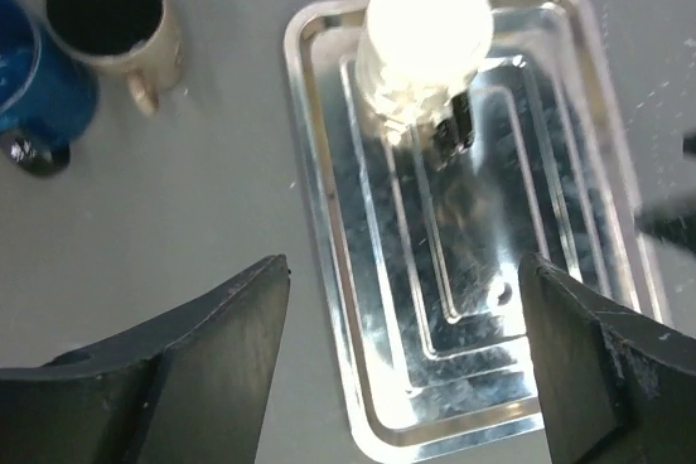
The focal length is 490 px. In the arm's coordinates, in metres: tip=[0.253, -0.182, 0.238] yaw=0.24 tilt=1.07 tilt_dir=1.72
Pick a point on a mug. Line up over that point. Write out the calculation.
Mug: pixel (417, 27)
Going straight down, the gripper lands at: (358, 285)
Gap right in the picture ≈ 0.029 m
Gap up in the picture ≈ 0.158 m
Picture right, in the arm's axes = (cos(yaw), sin(yaw)) = (cos(0.24), sin(0.24)) = (0.971, 0.238)
Picture up, in the arm's axes = (-sin(yaw), cos(yaw)) = (-0.238, 0.971)
Move = gap right × picture right + gap up × picture up = 0.029 × (0.971, 0.238) + 0.158 × (-0.238, 0.971) = (-0.009, 0.160) m
New position = tip + move = (0.253, -0.182) + (-0.009, 0.160) = (0.244, -0.022) m
Distance to move = √((-0.009)² + 0.160²) = 0.160 m
Lined up already (within 0.02 m)? 0.160 ≥ 0.02, so no
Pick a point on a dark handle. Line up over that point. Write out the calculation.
Dark handle: pixel (453, 127)
Going straight down, the gripper lands at: (358, 285)
Gap right in the picture ≈ 0.063 m
Gap up in the picture ≈ 0.109 m
Picture right, in the arm's axes = (cos(yaw), sin(yaw)) = (cos(0.24), sin(0.24)) = (0.971, 0.238)
Picture up, in the arm's axes = (-sin(yaw), cos(yaw)) = (-0.238, 0.971)
Move = gap right × picture right + gap up × picture up = 0.063 × (0.971, 0.238) + 0.109 × (-0.238, 0.971) = (0.035, 0.121) m
New position = tip + move = (0.253, -0.182) + (0.035, 0.121) = (0.288, -0.061) m
Distance to move = √(0.035² + 0.121²) = 0.126 m
Lined up already (within 0.02 m)? 0.126 ≥ 0.02, so no
